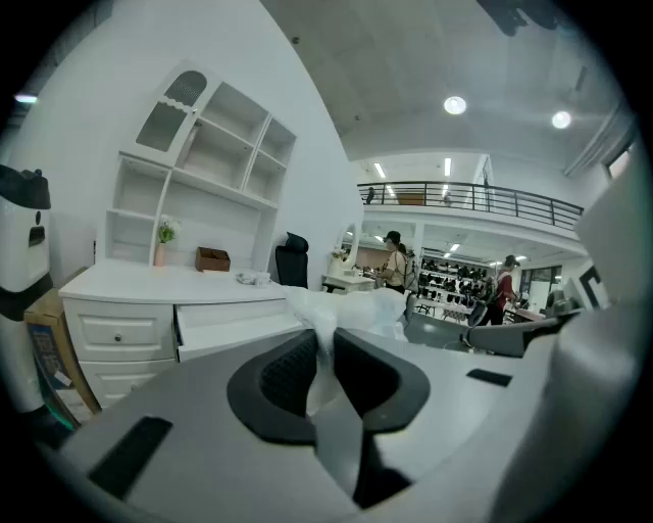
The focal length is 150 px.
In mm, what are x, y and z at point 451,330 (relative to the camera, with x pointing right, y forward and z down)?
(2744, 2616, 1561)

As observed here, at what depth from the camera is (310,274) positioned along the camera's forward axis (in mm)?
1807

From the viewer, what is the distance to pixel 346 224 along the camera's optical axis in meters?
2.291

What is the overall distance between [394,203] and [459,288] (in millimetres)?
3021

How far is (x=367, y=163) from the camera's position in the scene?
183.81 inches

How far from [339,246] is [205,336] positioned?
6.241 feet

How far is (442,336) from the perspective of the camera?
7.536 feet

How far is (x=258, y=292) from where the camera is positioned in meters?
0.707

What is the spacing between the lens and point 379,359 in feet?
0.214

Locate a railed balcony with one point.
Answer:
(470, 194)

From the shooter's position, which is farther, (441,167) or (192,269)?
(441,167)

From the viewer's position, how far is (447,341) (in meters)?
2.101

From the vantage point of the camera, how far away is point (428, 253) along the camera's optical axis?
439.9 centimetres

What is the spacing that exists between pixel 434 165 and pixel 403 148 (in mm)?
1465

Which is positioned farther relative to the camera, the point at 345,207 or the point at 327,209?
the point at 345,207

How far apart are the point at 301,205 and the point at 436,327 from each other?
3.523 metres

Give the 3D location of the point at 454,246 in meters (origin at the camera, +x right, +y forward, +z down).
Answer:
(4.348, 4.283, -0.407)

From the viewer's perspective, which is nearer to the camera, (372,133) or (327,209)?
(327,209)
